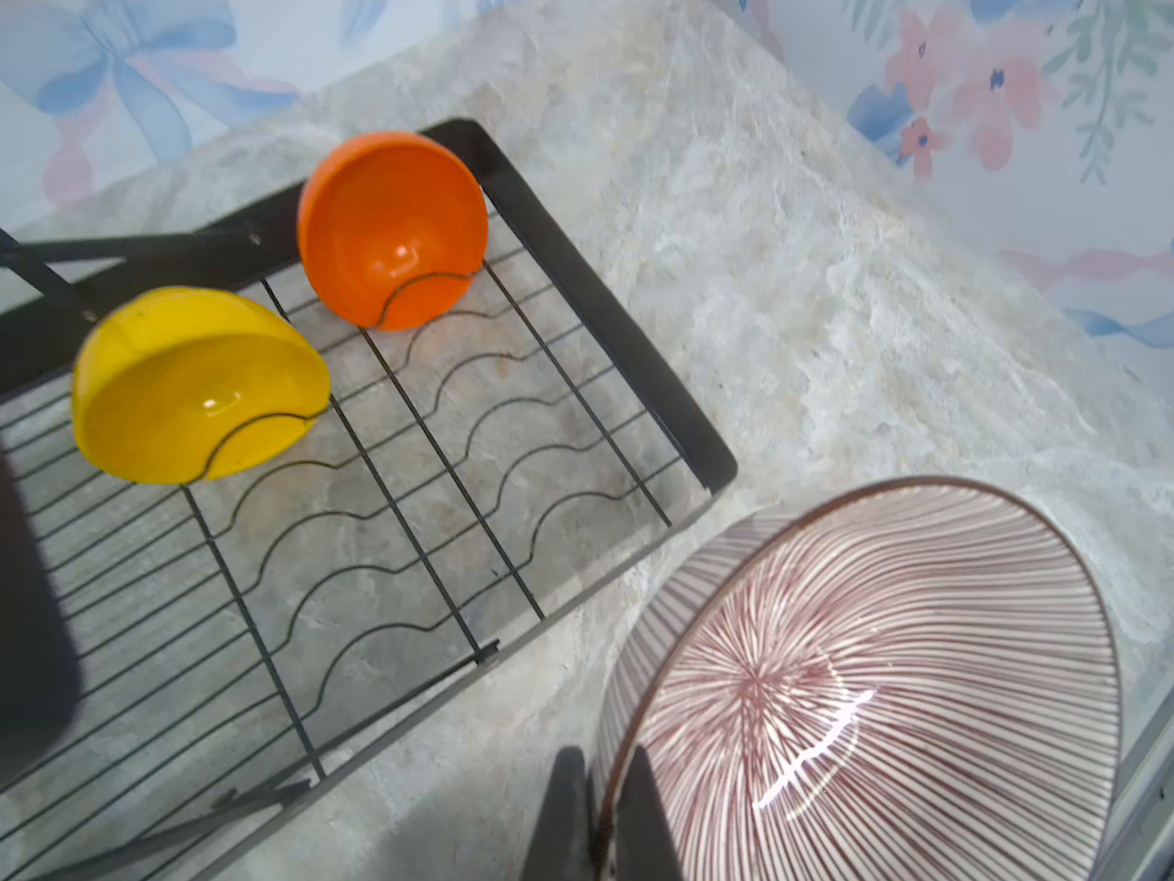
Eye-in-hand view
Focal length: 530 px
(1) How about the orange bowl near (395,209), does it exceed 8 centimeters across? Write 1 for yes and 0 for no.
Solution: 1
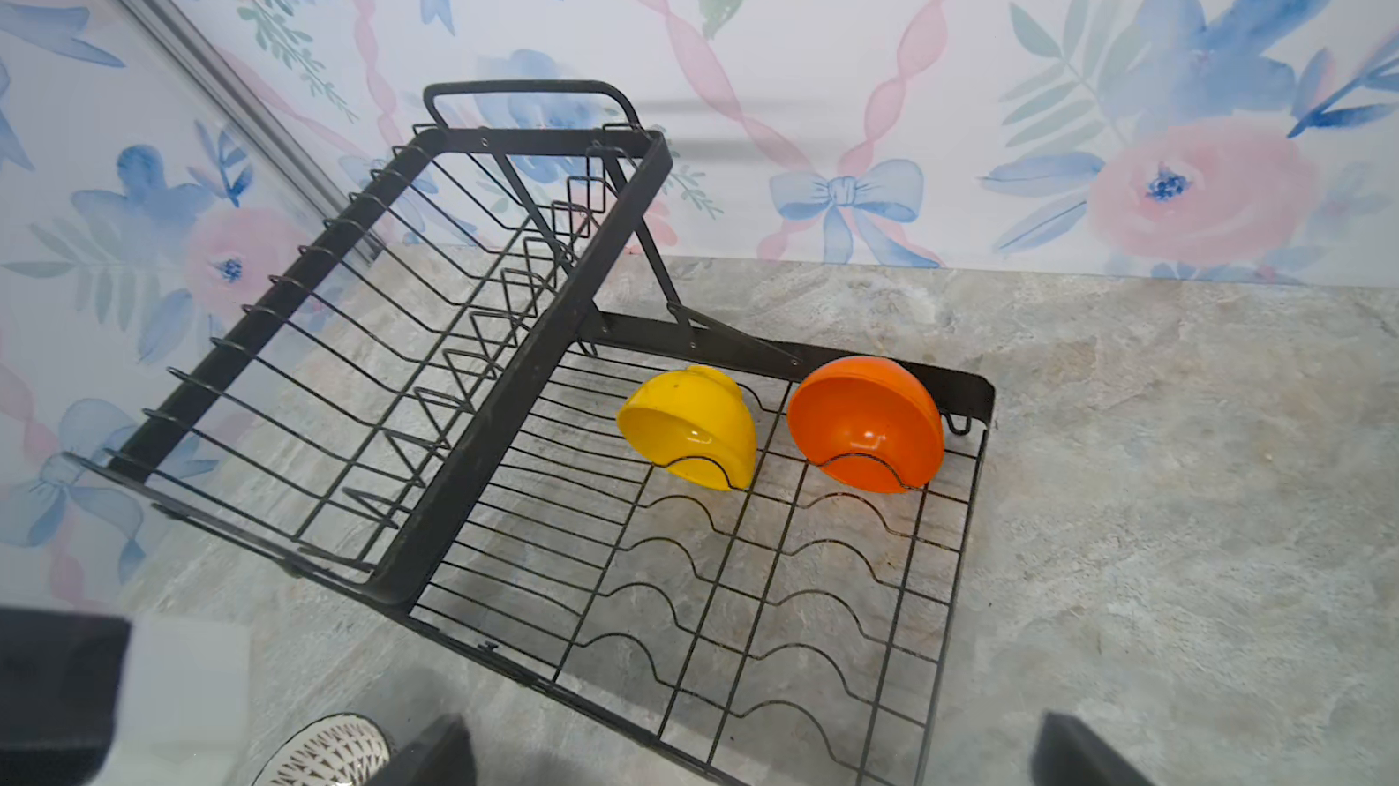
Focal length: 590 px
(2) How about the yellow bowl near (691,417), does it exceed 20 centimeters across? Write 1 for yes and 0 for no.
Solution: 0
